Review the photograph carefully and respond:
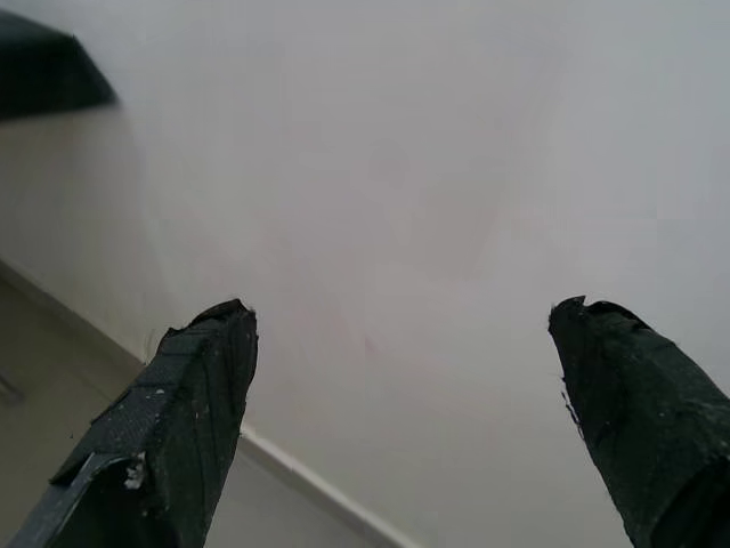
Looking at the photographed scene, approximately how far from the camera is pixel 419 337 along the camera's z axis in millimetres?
477

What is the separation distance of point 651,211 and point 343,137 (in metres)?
0.246

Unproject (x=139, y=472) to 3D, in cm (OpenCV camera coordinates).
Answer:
(-2.9, 2.6, 5.8)

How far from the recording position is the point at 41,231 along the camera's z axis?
835 millimetres

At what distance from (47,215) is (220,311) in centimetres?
88.8

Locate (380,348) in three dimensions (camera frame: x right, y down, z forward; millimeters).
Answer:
(15, 88, 516)

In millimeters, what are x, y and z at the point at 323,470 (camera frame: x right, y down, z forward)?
(-71, 327, 749)

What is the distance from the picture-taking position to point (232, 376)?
0.091m

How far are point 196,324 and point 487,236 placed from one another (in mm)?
320

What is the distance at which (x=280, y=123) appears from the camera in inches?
17.12

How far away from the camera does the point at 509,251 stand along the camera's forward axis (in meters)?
0.379

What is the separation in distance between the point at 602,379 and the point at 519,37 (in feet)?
0.929

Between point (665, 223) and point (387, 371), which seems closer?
point (665, 223)

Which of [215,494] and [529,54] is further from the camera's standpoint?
[529,54]

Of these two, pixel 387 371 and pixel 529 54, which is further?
pixel 387 371

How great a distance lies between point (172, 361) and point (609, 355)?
7.4 centimetres

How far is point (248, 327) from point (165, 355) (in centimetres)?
2.7

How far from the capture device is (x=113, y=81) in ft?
1.731

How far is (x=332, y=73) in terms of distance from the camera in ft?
1.255

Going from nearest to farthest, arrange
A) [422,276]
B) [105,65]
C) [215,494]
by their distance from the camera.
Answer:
1. [215,494]
2. [422,276]
3. [105,65]

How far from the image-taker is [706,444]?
61 mm

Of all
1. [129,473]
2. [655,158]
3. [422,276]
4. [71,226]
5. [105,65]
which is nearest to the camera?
[129,473]

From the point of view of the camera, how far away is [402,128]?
0.375m
